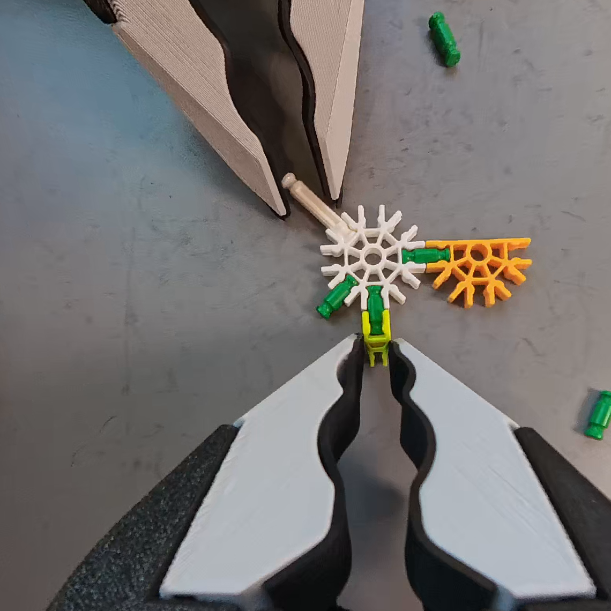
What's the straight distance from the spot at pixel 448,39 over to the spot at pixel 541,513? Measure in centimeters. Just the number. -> 17
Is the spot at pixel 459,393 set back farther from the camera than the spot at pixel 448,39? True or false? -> False
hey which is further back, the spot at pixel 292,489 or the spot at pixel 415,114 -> spot at pixel 415,114
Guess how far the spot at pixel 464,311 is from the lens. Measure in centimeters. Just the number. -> 15
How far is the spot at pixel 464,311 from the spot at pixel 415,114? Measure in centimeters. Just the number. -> 8
